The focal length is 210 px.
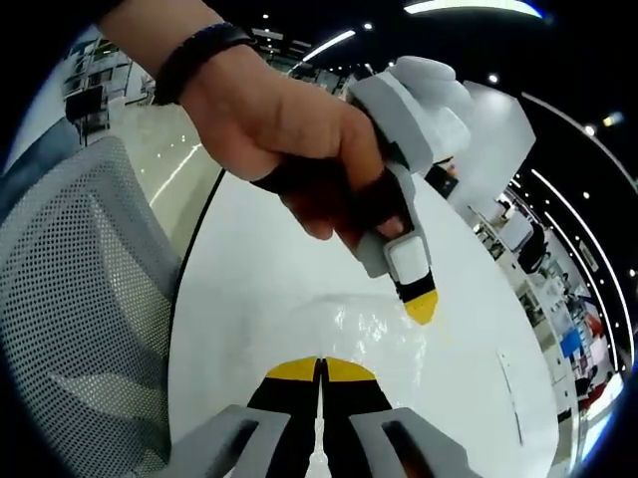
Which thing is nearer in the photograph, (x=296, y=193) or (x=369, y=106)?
(x=369, y=106)

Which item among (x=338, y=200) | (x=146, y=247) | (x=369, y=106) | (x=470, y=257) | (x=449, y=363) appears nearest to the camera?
(x=369, y=106)

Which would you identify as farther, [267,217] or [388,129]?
[267,217]

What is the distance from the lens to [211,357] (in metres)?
0.149

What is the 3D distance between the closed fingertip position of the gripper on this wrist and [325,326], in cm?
9.8

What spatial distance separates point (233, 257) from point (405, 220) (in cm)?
19.7

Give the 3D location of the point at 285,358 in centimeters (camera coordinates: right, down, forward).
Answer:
(-3.3, 10.1, 17.9)

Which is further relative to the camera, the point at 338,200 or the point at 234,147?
the point at 338,200

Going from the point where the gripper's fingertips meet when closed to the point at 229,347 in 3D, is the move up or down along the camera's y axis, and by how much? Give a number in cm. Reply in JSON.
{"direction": "down", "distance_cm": 3.0}

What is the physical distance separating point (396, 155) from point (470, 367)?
0.369 m

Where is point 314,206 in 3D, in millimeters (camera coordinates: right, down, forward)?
(-4, -29, 132)

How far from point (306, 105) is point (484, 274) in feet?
2.626

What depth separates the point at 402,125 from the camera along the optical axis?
87mm

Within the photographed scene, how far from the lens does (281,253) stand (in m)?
0.272

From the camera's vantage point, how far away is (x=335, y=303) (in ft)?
0.822

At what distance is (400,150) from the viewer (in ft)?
0.305

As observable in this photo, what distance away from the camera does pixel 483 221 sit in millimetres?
1872

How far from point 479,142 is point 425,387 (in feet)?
9.207

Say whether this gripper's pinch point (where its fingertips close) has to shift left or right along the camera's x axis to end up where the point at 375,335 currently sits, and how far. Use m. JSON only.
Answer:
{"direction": "right", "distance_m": 0.056}

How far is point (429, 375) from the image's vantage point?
0.720ft

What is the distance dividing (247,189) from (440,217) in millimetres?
747

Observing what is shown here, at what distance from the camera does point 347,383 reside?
3.02 inches

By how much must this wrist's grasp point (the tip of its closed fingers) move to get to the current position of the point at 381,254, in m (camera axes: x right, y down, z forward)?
(0.027, -0.054, 0.002)

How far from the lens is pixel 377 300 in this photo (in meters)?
0.283

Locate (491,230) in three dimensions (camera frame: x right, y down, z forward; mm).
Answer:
(1919, -244, 1763)

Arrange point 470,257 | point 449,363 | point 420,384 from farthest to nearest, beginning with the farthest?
1. point 470,257
2. point 449,363
3. point 420,384

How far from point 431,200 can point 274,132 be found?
3.294 ft
